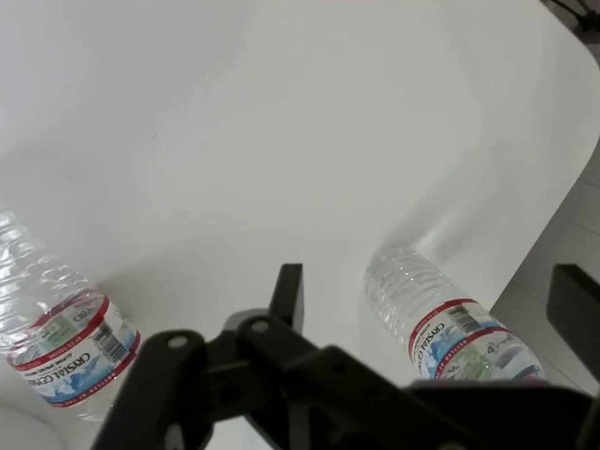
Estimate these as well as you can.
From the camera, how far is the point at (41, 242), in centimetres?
31.9
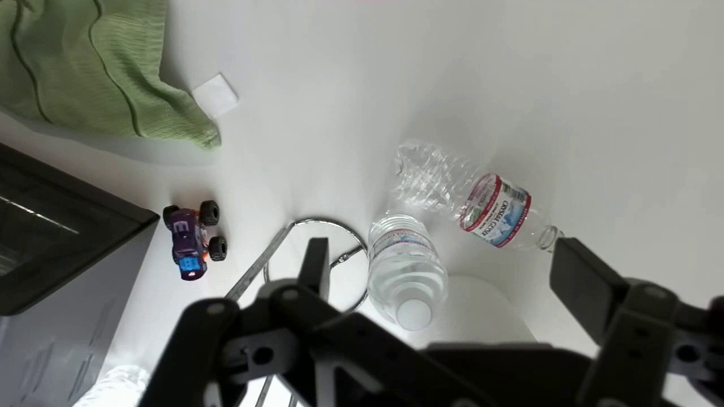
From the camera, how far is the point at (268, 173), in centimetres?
47.0
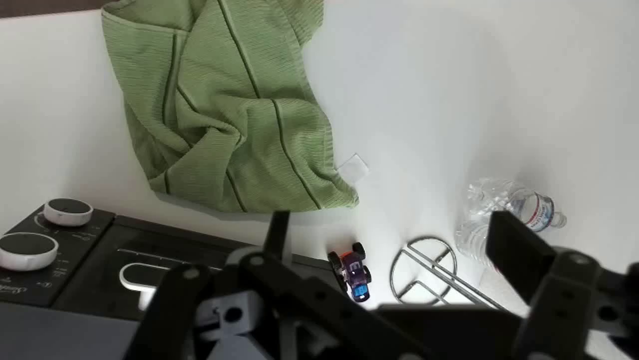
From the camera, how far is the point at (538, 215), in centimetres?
58.0
